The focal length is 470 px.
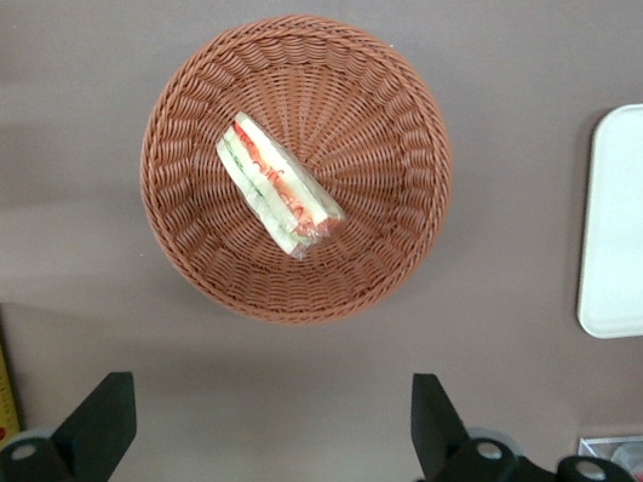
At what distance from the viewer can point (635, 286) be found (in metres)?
0.55

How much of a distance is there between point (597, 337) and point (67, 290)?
0.61 metres

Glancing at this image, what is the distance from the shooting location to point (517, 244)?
0.53 metres

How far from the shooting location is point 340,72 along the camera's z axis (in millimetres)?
452

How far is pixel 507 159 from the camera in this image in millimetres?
499

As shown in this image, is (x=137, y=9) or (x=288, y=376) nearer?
(x=137, y=9)

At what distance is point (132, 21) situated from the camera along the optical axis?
44.2 centimetres

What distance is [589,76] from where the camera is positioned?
1.567 ft

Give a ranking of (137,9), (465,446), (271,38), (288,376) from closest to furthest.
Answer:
(465,446)
(271,38)
(137,9)
(288,376)

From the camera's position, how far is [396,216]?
1.621 ft

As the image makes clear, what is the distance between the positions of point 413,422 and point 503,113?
0.42 m

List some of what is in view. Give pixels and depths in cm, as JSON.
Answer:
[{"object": "basket", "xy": [405, 90], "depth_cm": 42.3}, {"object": "sandwich", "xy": [279, 187], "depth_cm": 39.6}]

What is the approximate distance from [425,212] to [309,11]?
22.5 cm

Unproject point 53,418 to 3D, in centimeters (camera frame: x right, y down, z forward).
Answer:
(-32.8, 21.7, 57.0)

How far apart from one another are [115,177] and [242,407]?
1.016ft

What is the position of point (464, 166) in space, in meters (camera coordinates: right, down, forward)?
(0.152, -0.079, 0.500)

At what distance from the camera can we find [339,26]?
39.9 centimetres
